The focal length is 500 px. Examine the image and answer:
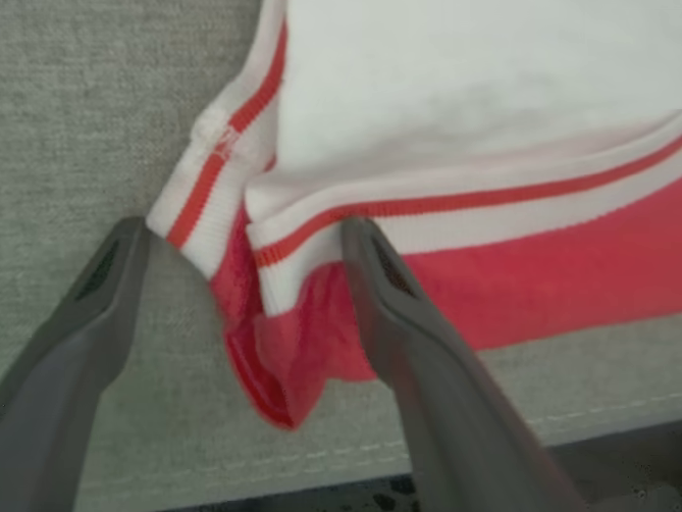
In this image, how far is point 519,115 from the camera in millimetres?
119

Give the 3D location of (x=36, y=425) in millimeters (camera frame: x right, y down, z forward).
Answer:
(-39, 22, 60)

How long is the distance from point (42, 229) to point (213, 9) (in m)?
0.06

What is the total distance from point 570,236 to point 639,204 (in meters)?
0.02

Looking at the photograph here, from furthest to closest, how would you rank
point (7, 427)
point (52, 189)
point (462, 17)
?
point (462, 17) > point (52, 189) > point (7, 427)

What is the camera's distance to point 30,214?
0.282 feet

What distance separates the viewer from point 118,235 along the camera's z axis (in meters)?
0.09

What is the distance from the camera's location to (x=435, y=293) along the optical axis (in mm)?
122

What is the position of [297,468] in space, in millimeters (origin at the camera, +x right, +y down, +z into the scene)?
(-11, 51, 126)

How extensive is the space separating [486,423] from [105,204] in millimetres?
73

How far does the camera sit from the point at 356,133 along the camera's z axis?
0.10 metres

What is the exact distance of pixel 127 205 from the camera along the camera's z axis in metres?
0.09

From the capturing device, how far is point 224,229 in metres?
0.10

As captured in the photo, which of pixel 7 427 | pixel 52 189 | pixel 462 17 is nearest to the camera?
pixel 7 427

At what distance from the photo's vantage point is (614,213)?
0.14 meters

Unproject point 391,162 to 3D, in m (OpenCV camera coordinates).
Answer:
(0.011, -0.021, 0.112)

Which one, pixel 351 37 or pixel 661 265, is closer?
pixel 351 37

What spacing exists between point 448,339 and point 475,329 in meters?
0.05

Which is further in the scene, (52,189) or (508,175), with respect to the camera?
(508,175)

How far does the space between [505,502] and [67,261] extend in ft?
0.26

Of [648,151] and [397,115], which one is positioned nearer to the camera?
[397,115]

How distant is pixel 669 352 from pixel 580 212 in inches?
2.13

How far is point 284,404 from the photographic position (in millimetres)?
117
